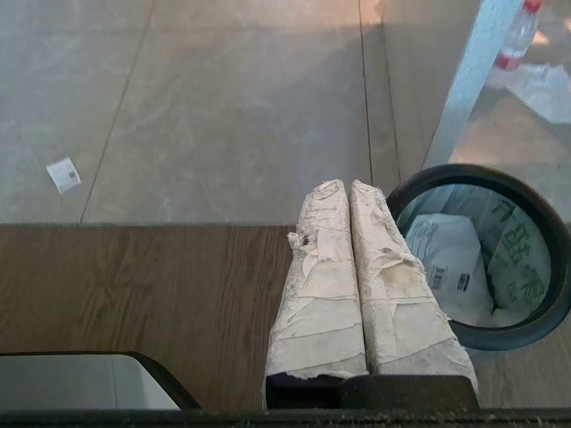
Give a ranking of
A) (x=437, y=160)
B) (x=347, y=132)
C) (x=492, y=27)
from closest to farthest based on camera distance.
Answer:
(x=492, y=27)
(x=437, y=160)
(x=347, y=132)

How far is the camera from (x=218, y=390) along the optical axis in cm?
66.6

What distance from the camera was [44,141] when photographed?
3.174ft

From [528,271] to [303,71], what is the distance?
0.77m

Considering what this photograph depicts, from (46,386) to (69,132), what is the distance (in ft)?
2.33

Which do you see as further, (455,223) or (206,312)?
(206,312)

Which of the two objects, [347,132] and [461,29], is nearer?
[461,29]

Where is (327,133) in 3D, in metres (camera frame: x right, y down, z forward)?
(0.100, -0.192, 0.908)

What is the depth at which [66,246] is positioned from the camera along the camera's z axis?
0.82m

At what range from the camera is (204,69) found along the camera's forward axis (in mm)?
1048

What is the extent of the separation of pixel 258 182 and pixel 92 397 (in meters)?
0.52

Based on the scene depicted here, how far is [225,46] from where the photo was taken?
1088mm

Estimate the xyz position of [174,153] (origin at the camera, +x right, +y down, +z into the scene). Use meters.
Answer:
(-0.259, -0.142, 0.915)

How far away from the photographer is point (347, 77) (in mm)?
993

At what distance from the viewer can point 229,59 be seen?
3.476 ft

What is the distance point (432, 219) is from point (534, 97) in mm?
711

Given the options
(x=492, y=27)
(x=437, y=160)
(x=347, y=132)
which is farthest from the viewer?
(x=347, y=132)

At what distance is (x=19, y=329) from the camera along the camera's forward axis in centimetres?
74.7

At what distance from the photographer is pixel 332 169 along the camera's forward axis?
2.815 ft

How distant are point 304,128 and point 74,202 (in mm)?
545

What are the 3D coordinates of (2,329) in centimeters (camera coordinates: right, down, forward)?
(-53.1, 21.8, 75.0)

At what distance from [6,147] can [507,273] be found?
1.11 meters

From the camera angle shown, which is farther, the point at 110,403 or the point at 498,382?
the point at 498,382
